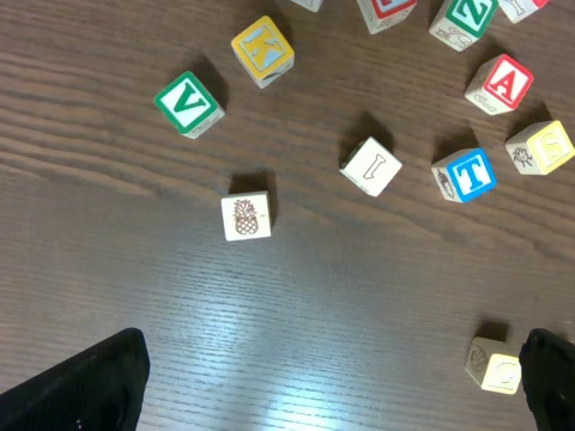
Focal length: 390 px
### Of the yellow-topped cube at (262, 49) or the yellow block at (550, 144), which would a right-moving sweep hit last?
The yellow block.

### From the viewpoint of someone looking back toward the camera, is the yellow block at (550, 144) right of the pineapple block at (247, 205)?
No.

### If the wrist camera were remounted upside down, on which side of the gripper would the yellow-topped cube at (262, 49) show up in its photos, left or right?
Right.

